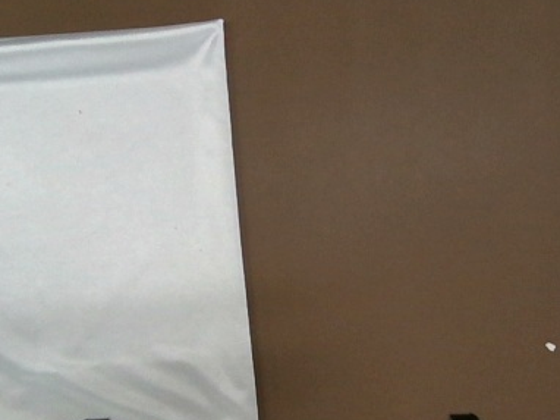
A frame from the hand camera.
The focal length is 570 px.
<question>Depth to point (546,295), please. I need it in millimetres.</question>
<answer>I'd estimate 557 mm.</answer>
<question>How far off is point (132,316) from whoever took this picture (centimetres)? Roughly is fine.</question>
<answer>It's 57 cm away.</answer>
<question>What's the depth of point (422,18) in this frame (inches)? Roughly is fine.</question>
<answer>Approximately 22 in.</answer>
